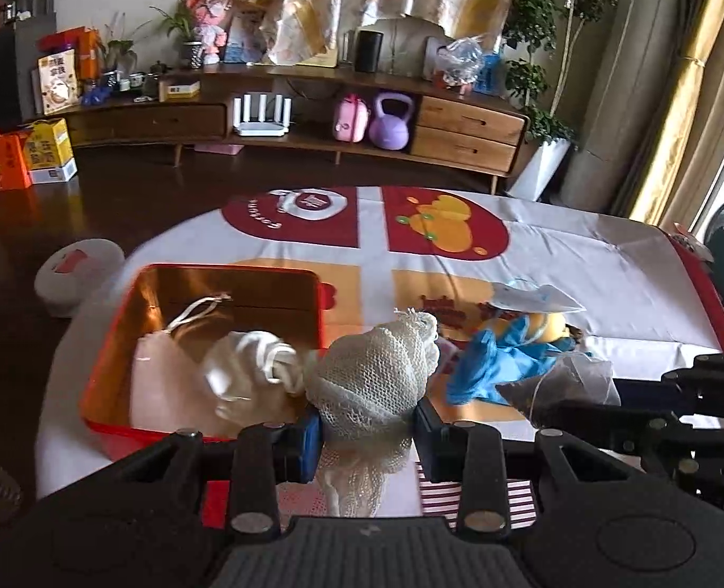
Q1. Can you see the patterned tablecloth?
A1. Yes.

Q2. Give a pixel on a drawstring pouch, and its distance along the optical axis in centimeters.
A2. x=160, y=376, 29.8 cm

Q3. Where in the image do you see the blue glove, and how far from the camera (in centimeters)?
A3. x=500, y=366, 35.9 cm

